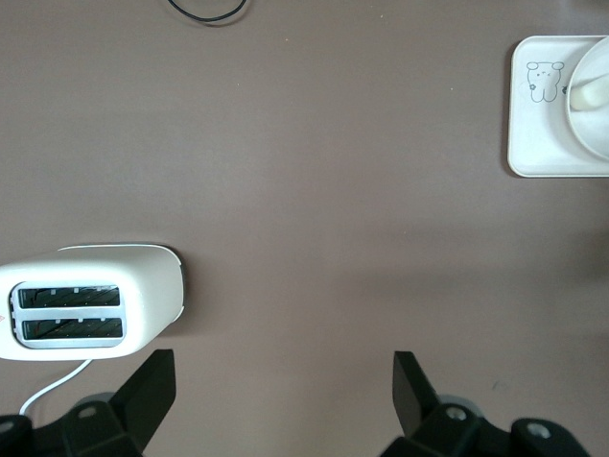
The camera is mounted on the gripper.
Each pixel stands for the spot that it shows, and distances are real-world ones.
So how far is the spot at x=47, y=332 from the spot at x=446, y=369? Tell me briefly. Around 62.1 cm.
Estimate how far from the lens the spot at x=405, y=38 is. Answer in a sentence. I'd say 59.4 cm.
At what distance from the camera does the spot at x=487, y=99 appear? Answer in a sentence. I'd estimate 60.1 cm.
Given the spot at x=209, y=148 and the spot at x=47, y=332, return the one closer to the camera. Answer in a sentence. The spot at x=47, y=332 is in front.
Let me know the depth of the spot at x=231, y=156. Answer in a sentence. It's 60.9 cm away.
what depth is the spot at x=292, y=220 at
Tell me briefly. Estimated at 61.7 cm.
From where this photo was taken, how far away is the spot at x=446, y=369? Tell me briefly. Estimated at 63.9 cm.
